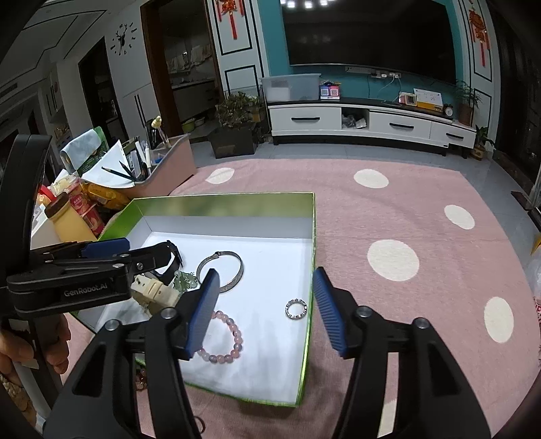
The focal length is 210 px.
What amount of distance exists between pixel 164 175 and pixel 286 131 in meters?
1.478

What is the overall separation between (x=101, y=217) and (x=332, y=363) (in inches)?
20.94

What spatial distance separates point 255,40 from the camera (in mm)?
1392

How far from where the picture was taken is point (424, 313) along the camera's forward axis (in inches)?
6.25

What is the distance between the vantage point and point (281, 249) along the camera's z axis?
264 millimetres

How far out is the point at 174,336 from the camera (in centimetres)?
6.2

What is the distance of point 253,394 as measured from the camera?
0.437 feet

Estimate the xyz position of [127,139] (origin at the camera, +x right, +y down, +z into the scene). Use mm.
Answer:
(-2068, -1180, 2410)

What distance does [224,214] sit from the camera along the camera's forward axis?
269 millimetres

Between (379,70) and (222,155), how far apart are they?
1659mm

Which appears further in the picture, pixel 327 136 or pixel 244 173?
pixel 327 136

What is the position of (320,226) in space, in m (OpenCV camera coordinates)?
(0.075, 0.010, 0.291)

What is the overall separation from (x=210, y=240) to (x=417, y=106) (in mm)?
2104

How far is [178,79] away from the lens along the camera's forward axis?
2907 millimetres

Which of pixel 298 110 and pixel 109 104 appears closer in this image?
pixel 298 110

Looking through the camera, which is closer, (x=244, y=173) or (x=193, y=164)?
(x=244, y=173)

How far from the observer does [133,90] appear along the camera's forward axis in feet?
6.203

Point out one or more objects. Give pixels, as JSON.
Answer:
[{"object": "small ring", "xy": [295, 308]}]
